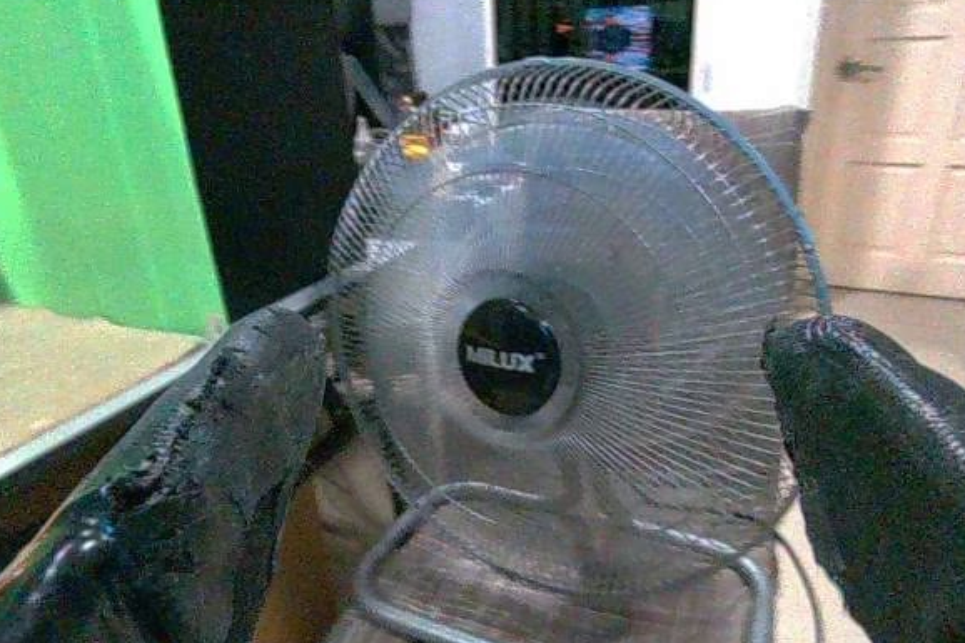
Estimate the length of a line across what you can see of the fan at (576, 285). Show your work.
Physical span ≈ 42.9 cm
Edge pixels: (553, 60), (608, 595)
Span in pixels = √((608 - 553)² + (595 - 60)²) = 538 px
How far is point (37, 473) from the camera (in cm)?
42.9
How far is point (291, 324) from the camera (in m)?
0.094
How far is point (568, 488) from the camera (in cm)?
51.6
